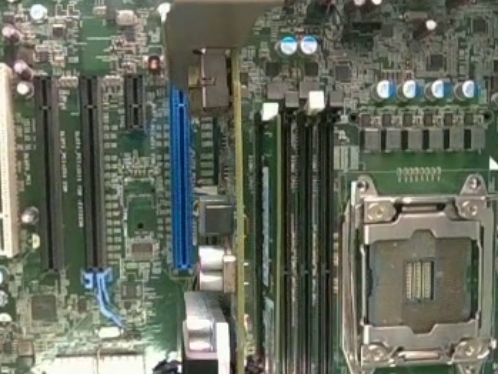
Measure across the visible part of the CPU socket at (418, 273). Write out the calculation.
Actual size: about 8.3 cm
Edge pixels: (418, 196), (418, 364)
Size in pixels = 364 - 196 = 168 px
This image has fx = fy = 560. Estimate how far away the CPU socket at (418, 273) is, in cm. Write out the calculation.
Depth = focal length * actual size / size in pixels = 560 * 8.3 / 168 = 27.7 cm
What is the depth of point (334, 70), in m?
0.264
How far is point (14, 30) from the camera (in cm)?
24.9
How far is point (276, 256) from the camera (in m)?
0.263
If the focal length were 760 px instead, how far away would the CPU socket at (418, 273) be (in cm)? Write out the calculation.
Depth = focal length * actual size / size in pixels = 760 * 8.3 / 168 = 37.5 cm
